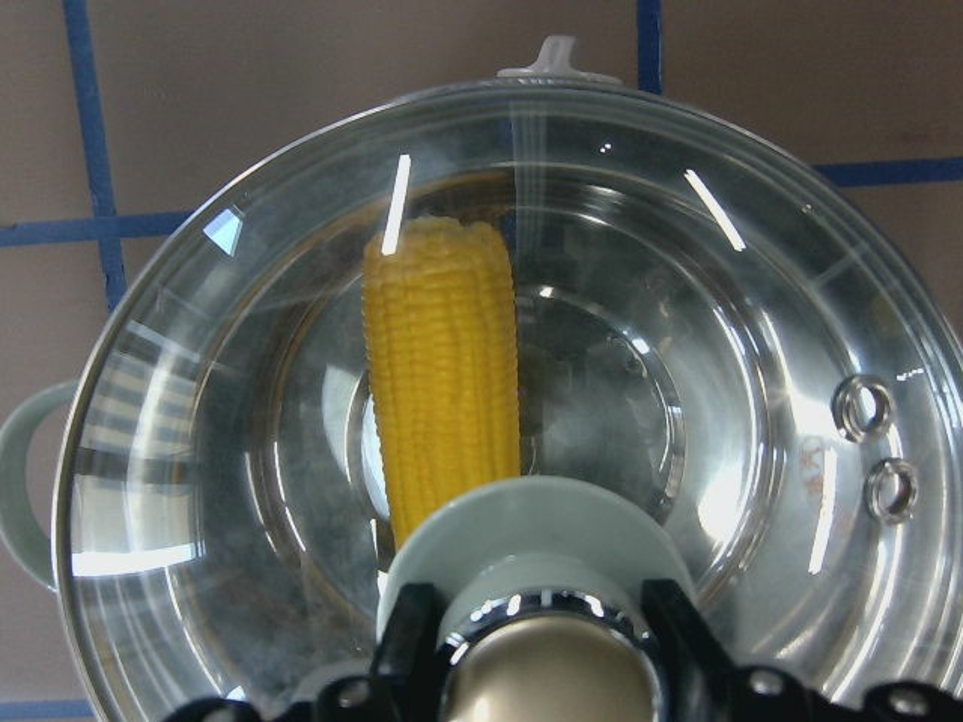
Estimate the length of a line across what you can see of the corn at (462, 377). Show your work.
Physical span ~ 4.9 cm
Edge pixels: (370, 385), (516, 373)
Span in pixels = sqrt((516 - 370)**2 + (385 - 373)**2) = 146 px
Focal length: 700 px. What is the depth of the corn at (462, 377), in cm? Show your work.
Distance = focal length * physical span / span in pixels = 700 * 4.9 / 146 = 23.5 cm
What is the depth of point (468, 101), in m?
0.171
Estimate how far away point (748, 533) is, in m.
0.260
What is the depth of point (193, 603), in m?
0.207
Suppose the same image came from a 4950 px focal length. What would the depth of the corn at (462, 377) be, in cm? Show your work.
Distance = focal length * physical span / span in pixels = 4950 * 4.9 / 146 = 166.1 cm
